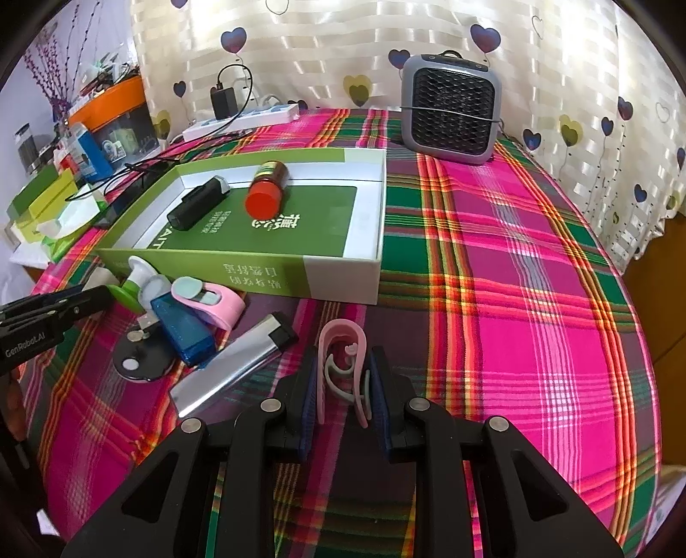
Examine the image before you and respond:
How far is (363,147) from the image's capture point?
29.3 cm

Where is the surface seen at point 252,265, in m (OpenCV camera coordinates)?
(-0.047, -0.012, 0.136)

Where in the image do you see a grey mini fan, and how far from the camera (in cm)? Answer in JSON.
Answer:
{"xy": [450, 113], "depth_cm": 22.7}

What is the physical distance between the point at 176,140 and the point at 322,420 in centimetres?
67.0

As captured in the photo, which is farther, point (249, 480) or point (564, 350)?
point (564, 350)

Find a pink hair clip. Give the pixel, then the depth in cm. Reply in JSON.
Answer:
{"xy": [343, 365], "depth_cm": 12.2}

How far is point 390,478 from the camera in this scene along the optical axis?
3.60 inches

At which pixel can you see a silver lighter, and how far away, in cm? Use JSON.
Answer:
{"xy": [232, 365], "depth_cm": 12.1}

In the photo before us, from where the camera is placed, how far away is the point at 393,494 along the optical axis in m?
0.086

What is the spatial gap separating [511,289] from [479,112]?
0.675 ft

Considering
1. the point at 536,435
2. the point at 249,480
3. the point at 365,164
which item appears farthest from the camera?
the point at 365,164

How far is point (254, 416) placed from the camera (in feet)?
0.229

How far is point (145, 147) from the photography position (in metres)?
0.438

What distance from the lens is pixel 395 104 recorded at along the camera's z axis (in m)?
0.439

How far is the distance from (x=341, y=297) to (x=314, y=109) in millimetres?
503

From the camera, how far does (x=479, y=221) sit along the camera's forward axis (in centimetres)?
19.5

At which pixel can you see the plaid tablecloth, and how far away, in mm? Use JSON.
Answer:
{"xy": [513, 280], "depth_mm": 156}

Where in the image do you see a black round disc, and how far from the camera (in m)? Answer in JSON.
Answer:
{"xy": [142, 361], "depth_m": 0.112}

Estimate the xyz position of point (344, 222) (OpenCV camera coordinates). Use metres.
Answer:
(0.002, -0.050, 0.198)

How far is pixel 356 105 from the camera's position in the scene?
456 mm

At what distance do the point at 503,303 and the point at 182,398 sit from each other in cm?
19.3

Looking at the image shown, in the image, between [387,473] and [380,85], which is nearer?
[387,473]
